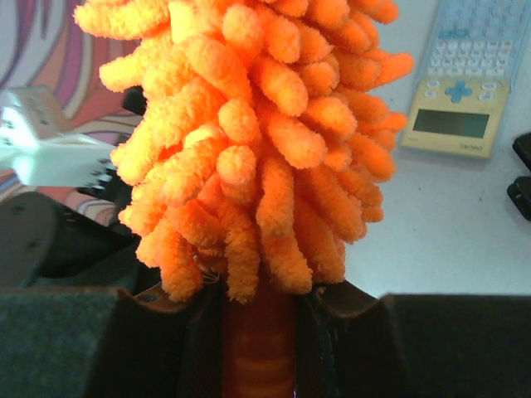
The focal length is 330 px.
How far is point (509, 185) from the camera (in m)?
0.284
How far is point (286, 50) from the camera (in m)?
0.077
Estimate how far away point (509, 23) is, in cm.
29.2
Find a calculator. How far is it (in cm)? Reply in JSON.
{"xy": [478, 41], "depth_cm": 30.3}
